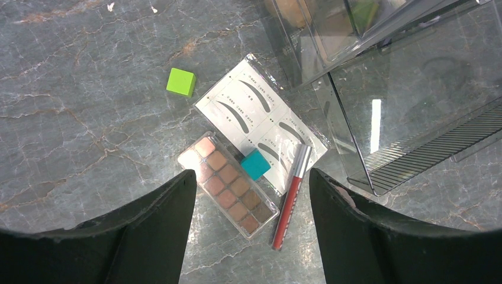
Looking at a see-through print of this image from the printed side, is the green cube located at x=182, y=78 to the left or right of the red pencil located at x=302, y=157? left
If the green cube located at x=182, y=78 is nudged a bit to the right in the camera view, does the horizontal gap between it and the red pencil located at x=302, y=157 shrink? yes
